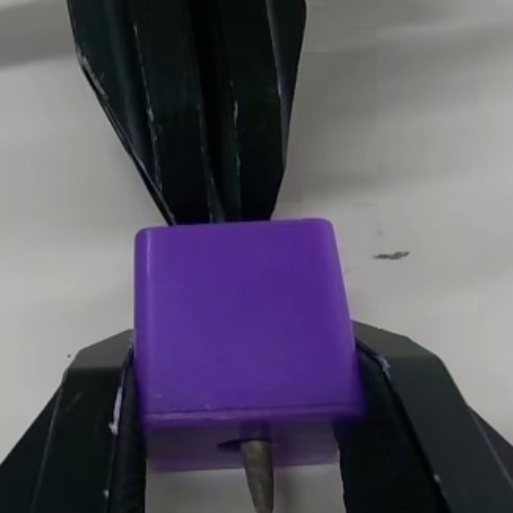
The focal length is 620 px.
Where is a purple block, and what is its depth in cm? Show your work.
Pixel: (244, 328)
Edges: (134, 351), (352, 339)
Apparent span = sqrt((352 - 134)^2 + (351 - 339)^2) = 218 px
Real span: about 2.8 cm
Depth = focal length * real span / apparent span = 620 * 2.8 / 218 = 8.0 cm
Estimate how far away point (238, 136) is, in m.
0.083
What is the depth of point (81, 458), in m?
0.064
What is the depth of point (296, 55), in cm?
8.6
